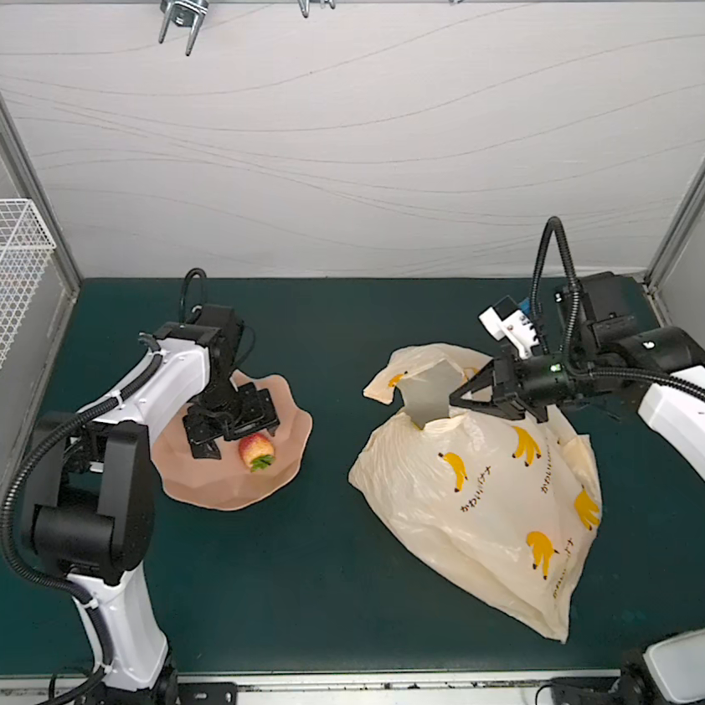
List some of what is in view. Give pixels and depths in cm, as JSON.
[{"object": "cream plastic banana bag", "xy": [508, 511], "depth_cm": 78.7}]
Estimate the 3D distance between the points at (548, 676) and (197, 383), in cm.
59.3
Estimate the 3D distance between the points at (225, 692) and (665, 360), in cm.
64.6
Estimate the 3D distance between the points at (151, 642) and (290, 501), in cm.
29.3
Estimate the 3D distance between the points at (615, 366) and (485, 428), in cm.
22.6
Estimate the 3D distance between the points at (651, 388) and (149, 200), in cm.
91.1
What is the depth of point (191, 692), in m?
0.77
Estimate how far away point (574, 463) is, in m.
0.92
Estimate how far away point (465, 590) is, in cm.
81.3
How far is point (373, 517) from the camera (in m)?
0.81
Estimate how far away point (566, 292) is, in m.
0.65
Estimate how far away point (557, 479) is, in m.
0.84
